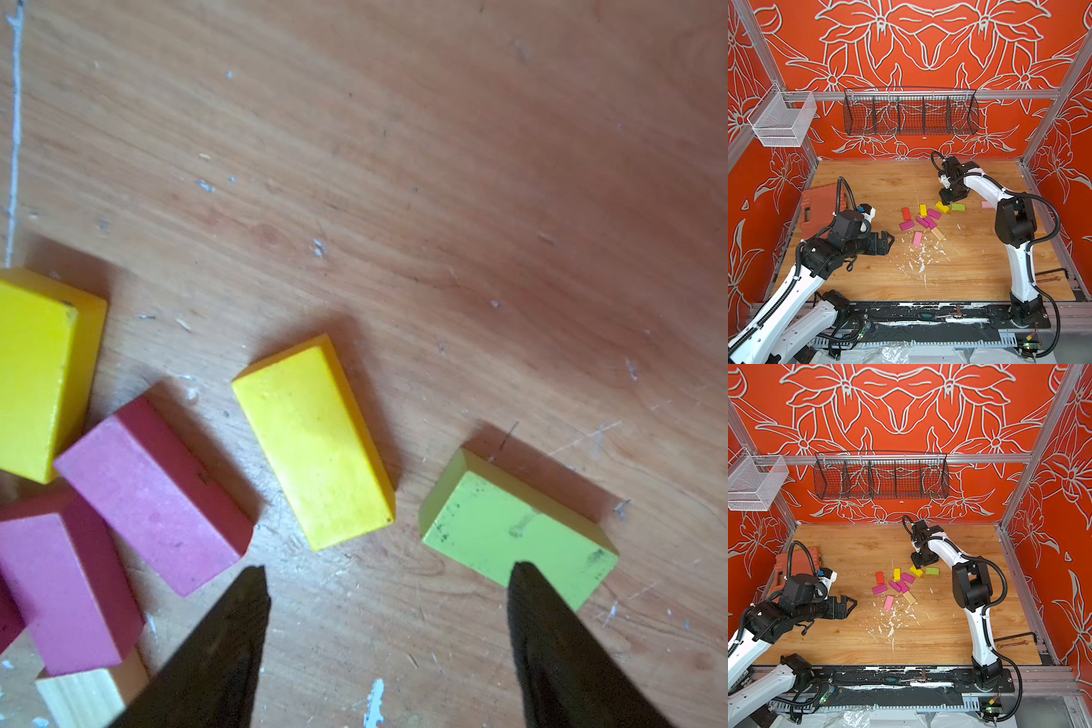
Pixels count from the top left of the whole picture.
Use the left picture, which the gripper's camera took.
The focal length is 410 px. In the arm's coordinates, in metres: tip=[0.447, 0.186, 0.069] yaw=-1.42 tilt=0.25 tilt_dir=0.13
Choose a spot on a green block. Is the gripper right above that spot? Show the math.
Green block: at (512, 530)
Going straight down, the gripper lands at: (393, 494)
Error right in the picture ≈ 0.039 m
Error up in the picture ≈ -0.010 m
Picture right, in the arm's axes = (cos(yaw), sin(yaw)) = (cos(-1.42), sin(-1.42)) = (0.150, -0.989)
Picture up, in the arm's axes = (-sin(yaw), cos(yaw)) = (0.989, 0.150)
Move = error right × picture right + error up × picture up = 0.039 × (0.150, -0.989) + (-0.010) × (0.989, 0.150) = (-0.004, -0.040) m
New position = tip + move = (0.447, 0.186) + (-0.004, -0.040) = (0.443, 0.146) m
Length of the move = √((-0.004)² + (-0.040)²) = 0.040 m
Lined up (within 0.02 m)? 0.040 ≥ 0.02, so no
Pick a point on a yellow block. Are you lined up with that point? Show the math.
Yellow block: at (317, 442)
Going straight down, the gripper lands at: (393, 494)
Error right in the picture ≈ -0.024 m
Error up in the picture ≈ 0.019 m
Picture right, in the arm's axes = (cos(yaw), sin(yaw)) = (cos(-1.42), sin(-1.42)) = (0.150, -0.989)
Picture up, in the arm's axes = (-sin(yaw), cos(yaw)) = (0.989, 0.150)
Move = error right × picture right + error up × picture up = -0.024 × (0.150, -0.989) + 0.019 × (0.989, 0.150) = (0.015, 0.027) m
New position = tip + move = (0.447, 0.186) + (0.015, 0.027) = (0.462, 0.213) m
Length of the move = √(0.015² + 0.027²) = 0.031 m
Lined up (within 0.02 m)? 0.031 ≥ 0.02, so no
